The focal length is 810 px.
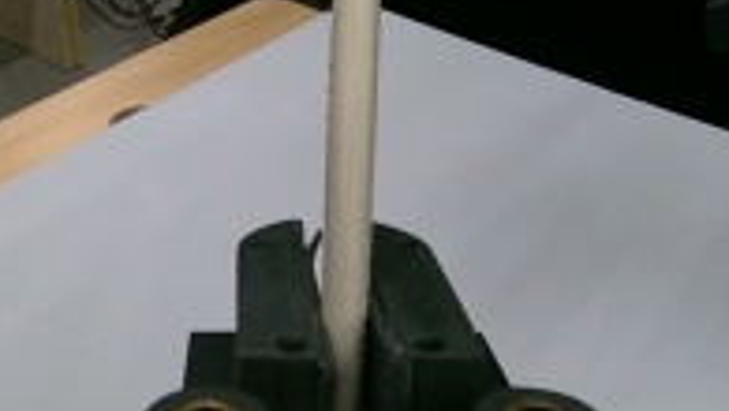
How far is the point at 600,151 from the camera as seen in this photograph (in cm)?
59.0

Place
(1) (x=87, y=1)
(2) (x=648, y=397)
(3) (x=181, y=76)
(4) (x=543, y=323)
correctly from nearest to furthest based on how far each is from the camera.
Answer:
1. (2) (x=648, y=397)
2. (4) (x=543, y=323)
3. (3) (x=181, y=76)
4. (1) (x=87, y=1)

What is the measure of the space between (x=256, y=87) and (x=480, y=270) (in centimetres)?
24.3

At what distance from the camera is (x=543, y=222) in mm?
523

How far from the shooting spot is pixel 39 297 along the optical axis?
16.88 inches

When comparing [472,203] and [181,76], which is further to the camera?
[181,76]

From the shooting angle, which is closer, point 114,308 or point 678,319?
point 114,308

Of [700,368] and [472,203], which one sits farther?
[472,203]

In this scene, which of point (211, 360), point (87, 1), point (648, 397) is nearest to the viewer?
point (211, 360)

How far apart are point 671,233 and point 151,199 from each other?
0.32 m

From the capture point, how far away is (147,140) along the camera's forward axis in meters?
0.56

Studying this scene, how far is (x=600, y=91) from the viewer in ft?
2.15

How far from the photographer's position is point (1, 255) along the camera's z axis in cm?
45.0

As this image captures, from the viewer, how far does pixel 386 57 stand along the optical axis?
677mm

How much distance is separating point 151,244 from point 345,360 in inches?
15.94

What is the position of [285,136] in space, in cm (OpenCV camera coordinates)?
(-5.7, -4.9, 57.4)

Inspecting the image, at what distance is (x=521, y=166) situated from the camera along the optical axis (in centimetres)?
56.9

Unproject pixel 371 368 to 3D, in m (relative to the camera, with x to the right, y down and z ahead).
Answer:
(0.001, 0.017, 0.087)

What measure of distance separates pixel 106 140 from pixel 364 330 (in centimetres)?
50.2

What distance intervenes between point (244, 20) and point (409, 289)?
2.300 ft

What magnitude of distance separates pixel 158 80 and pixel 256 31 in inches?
4.68

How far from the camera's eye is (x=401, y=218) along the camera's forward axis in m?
0.51

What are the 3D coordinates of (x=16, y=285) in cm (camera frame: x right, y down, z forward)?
(-19.6, 4.5, 43.4)
